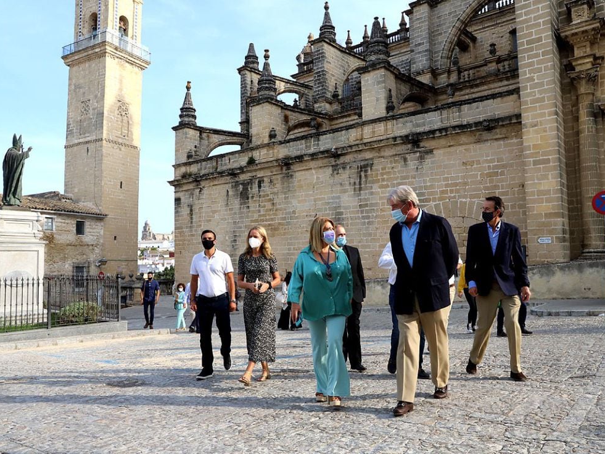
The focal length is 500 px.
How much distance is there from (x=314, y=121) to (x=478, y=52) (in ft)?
29.1

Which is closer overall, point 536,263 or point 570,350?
point 570,350

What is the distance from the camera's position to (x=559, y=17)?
43.8 feet

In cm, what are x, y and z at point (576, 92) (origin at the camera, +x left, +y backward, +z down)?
(-722, -1292, -353)

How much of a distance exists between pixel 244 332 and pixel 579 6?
38.3ft

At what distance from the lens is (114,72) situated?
33249mm

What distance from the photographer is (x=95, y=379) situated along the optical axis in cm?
521

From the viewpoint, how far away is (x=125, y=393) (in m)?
4.49

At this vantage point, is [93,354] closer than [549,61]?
Yes

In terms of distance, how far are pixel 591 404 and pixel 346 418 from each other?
1713 mm

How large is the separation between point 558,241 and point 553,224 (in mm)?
444

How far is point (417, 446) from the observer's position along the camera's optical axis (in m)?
2.80

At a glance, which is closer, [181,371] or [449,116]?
[181,371]

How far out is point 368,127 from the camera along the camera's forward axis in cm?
1656

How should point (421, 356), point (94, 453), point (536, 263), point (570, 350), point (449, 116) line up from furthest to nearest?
point (449, 116) → point (536, 263) → point (570, 350) → point (421, 356) → point (94, 453)

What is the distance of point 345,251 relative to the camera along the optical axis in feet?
16.6

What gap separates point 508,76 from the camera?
56.7ft

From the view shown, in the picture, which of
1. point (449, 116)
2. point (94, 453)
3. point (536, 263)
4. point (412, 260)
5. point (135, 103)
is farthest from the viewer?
point (135, 103)

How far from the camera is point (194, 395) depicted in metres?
4.34

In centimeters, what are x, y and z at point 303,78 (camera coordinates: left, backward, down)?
(-4, -3047, -912)

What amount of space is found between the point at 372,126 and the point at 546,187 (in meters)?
6.09

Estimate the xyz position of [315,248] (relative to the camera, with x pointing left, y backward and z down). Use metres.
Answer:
(-0.11, -4.07, 0.17)

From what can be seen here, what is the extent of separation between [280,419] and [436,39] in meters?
19.3
